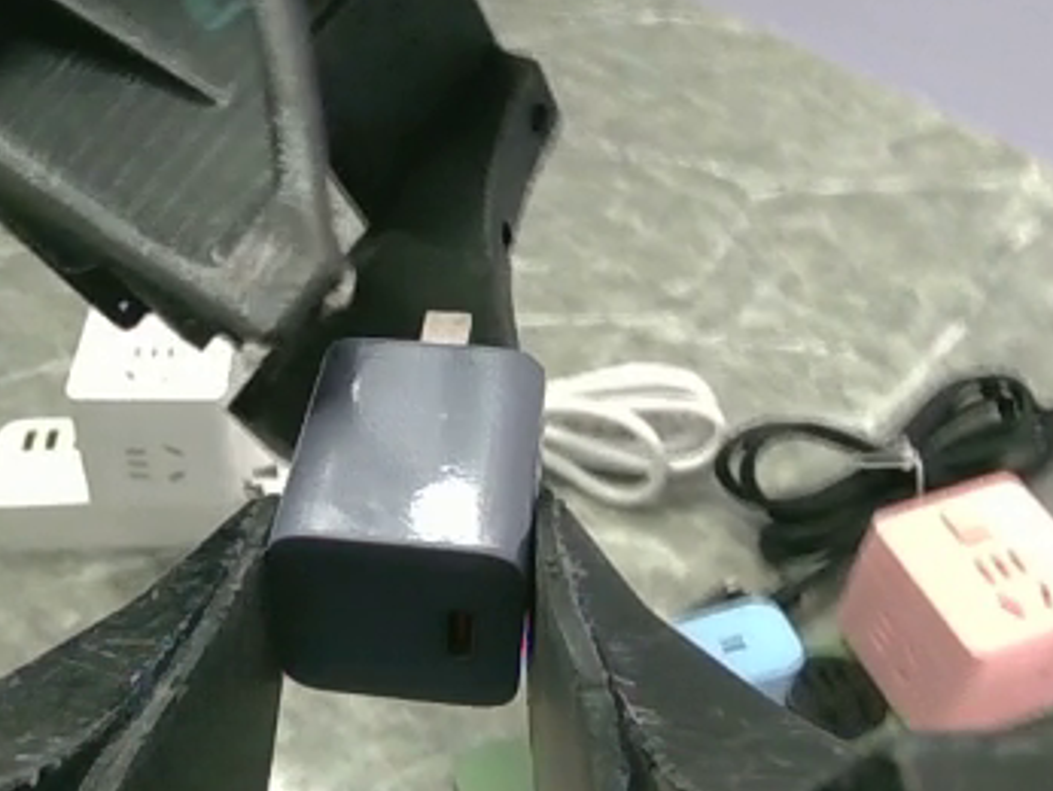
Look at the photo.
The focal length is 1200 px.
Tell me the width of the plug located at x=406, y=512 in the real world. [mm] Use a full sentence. In reality, the plug located at x=406, y=512 is 27 millimetres wide.
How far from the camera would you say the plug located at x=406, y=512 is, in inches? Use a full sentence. The estimated depth of the plug located at x=406, y=512 from the camera is 4.9 inches.
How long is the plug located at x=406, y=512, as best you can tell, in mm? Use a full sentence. The physical length of the plug located at x=406, y=512 comes to roughly 42 millimetres.
